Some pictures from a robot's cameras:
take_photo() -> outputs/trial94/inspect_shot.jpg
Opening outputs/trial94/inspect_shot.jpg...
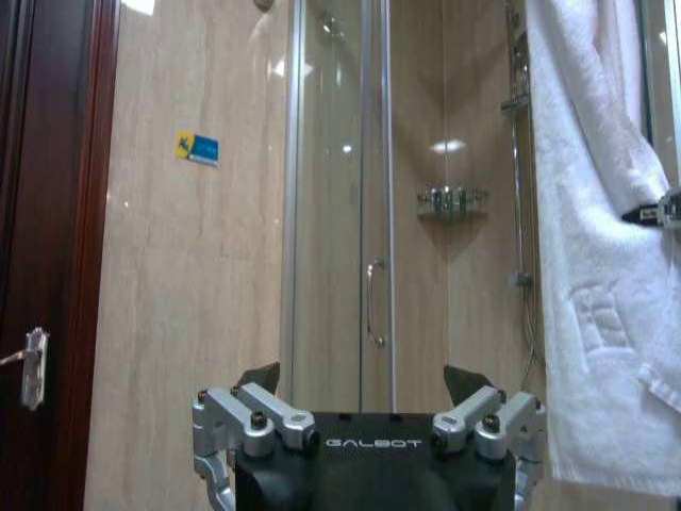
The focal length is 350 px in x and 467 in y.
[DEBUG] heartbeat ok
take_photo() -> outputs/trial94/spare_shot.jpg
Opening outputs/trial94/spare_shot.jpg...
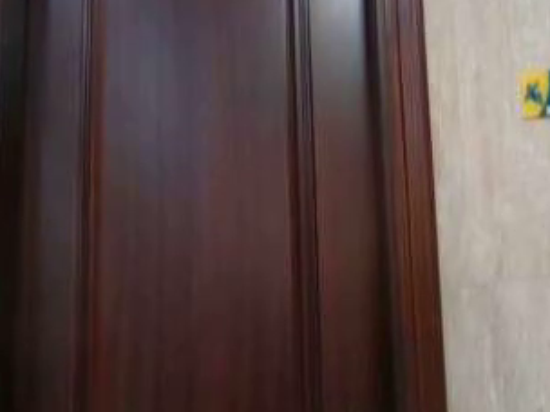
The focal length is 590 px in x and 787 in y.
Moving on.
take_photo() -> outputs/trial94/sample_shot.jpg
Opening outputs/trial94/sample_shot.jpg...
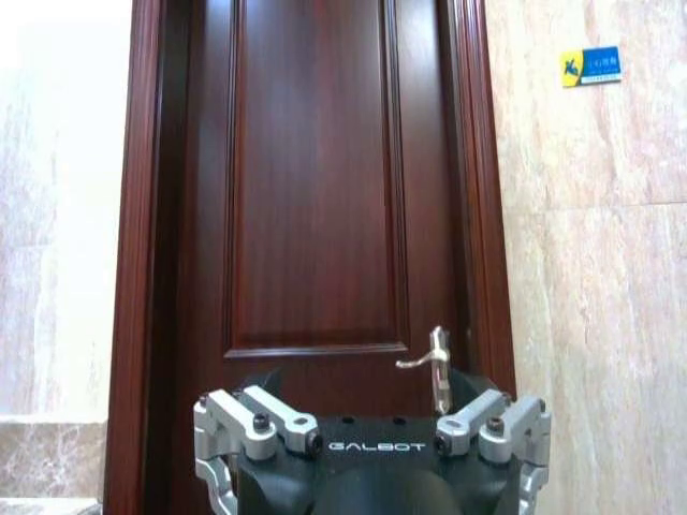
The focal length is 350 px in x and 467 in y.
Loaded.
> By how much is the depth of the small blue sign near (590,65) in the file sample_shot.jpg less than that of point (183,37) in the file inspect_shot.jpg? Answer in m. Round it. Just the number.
0.30
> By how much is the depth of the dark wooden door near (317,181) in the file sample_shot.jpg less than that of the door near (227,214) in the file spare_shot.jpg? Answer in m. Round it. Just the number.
0.23
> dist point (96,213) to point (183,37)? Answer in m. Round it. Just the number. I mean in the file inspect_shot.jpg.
0.48
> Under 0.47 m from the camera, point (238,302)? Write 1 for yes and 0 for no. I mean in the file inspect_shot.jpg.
0
